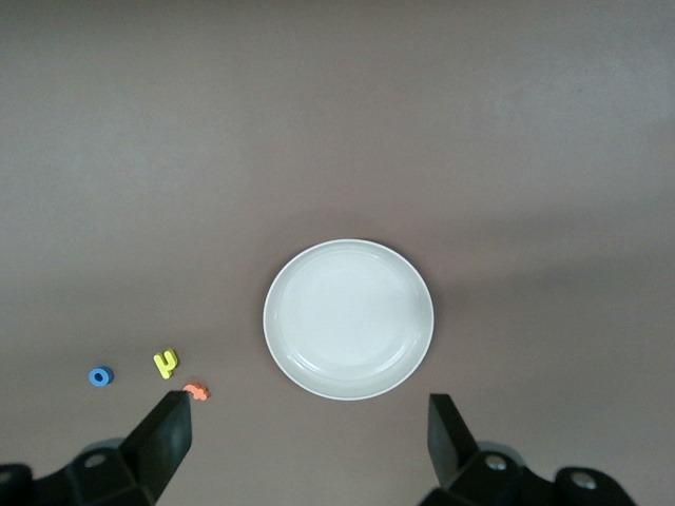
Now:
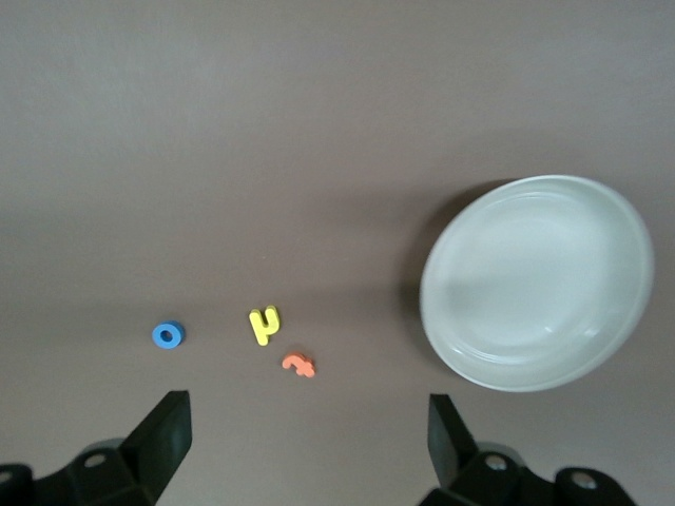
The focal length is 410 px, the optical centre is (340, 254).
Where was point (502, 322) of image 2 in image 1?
[338, 348]
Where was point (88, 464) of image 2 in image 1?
on the gripper
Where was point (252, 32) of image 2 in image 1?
[131, 171]
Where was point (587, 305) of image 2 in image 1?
[400, 330]
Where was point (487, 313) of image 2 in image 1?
[325, 342]
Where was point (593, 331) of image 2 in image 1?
[408, 350]
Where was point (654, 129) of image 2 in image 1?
[417, 199]
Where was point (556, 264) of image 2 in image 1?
[368, 301]
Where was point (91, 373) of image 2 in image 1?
[49, 409]
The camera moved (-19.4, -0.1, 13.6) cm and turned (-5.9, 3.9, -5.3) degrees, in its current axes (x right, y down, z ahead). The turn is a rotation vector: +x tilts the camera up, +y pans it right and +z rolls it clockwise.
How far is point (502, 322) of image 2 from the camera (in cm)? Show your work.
Match in image 1: (338, 348)
Lens distortion: small
Without the rotation = (338, 348) rotated by (5.9, -3.9, 5.3) degrees = (304, 303)
Parallax in x = 304 - 502 = -198 px
Pixels from centre = 304 - 340 = -36 px
Depth = (focal length * move right - pixels from centre * move ahead) / parallax = (410 * (-19.4) - (-36) * 13.6) / (-198) = (-7954 - (-489.6)) / (-198) = -7464.4 / (-198) = 37.7 cm
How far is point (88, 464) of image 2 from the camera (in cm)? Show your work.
Match in image 1: it moves with the camera, so can't triangulate
Depth by eye ≈ 10.3 cm
